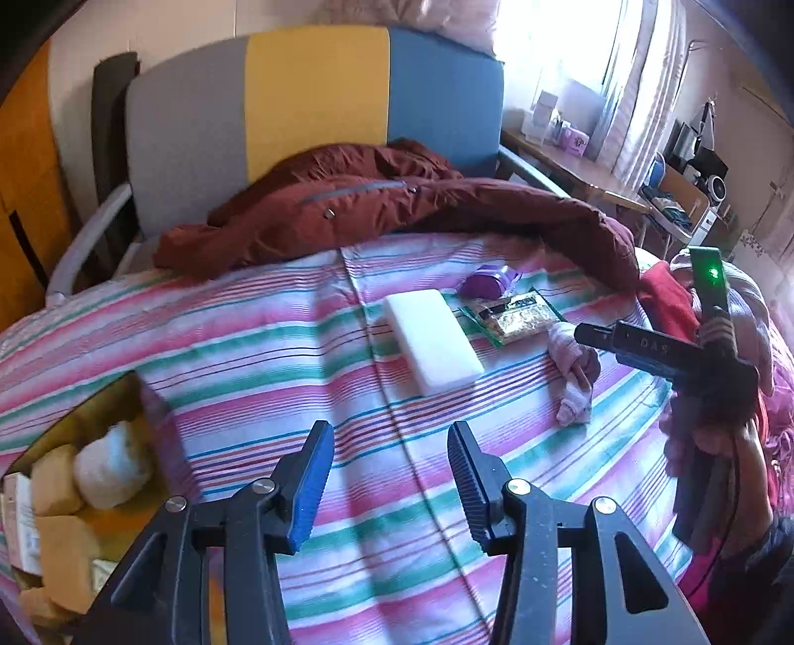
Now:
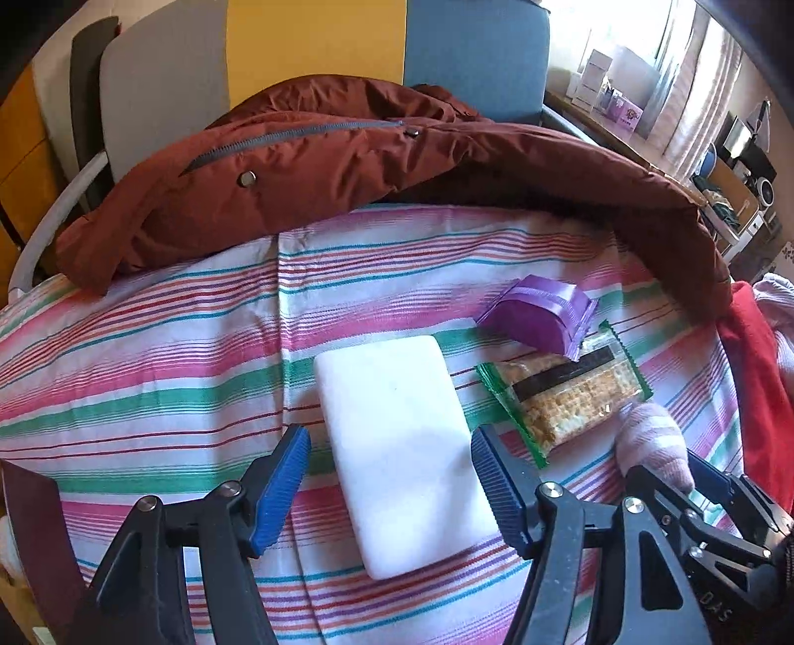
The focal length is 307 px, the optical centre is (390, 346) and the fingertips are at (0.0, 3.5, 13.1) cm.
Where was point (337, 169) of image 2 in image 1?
[375, 212]
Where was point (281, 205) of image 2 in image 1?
[346, 231]
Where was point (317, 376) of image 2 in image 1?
[385, 308]
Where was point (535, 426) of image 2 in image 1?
[493, 330]
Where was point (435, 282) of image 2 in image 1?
[433, 272]
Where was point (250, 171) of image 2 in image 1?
[330, 210]
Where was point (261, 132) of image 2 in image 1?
[333, 188]
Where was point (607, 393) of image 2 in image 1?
[533, 318]
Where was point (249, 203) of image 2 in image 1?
[329, 228]
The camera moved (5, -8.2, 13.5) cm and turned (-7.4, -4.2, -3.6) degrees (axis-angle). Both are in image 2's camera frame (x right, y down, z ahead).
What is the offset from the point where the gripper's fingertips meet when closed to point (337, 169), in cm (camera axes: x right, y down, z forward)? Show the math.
Same point in image 1: (375, 212)
Lens distortion: too large to triangulate
Depth by eye ≈ 16.8 cm
Right of the camera ≈ -3.3 cm
Down from the camera ≈ -11.2 cm
From the fingertips = (right, down, depth) - fingertips = (-3.3, -11.2, 16.8) - (0.0, 3.5, 13.1) = (-3.3, -14.7, 3.7) cm
Between the fingers? no
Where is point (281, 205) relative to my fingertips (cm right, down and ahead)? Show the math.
Same point in image 1: (346, 231)
Lens distortion: too large to triangulate
Depth by eye ≈ 16.7 cm
Right of the camera ≈ -6.8 cm
Down from the camera ≈ -8.8 cm
From the fingertips = (right, down, depth) - fingertips = (-6.8, -8.8, 16.7) - (0.0, 3.5, 13.1) = (-6.8, -12.3, 3.6) cm
Between the fingers? no
